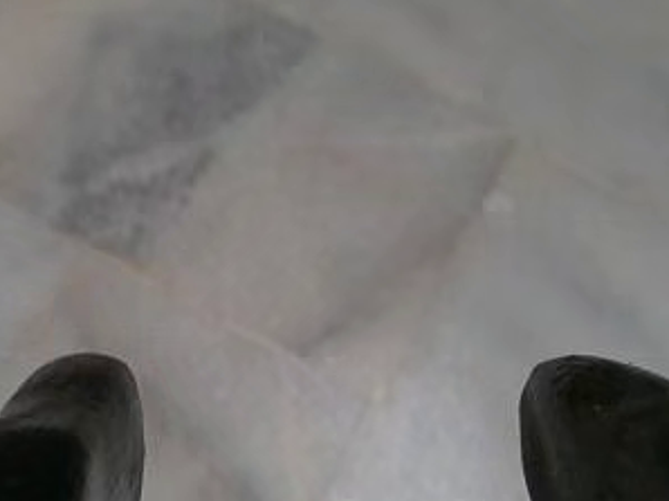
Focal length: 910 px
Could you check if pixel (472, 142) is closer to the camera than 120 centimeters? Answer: Yes
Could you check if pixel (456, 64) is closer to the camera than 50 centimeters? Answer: No
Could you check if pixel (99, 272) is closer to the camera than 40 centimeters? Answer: No
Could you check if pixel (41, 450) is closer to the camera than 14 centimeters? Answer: Yes
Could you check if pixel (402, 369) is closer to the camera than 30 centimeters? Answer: No
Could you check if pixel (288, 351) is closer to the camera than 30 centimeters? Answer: No
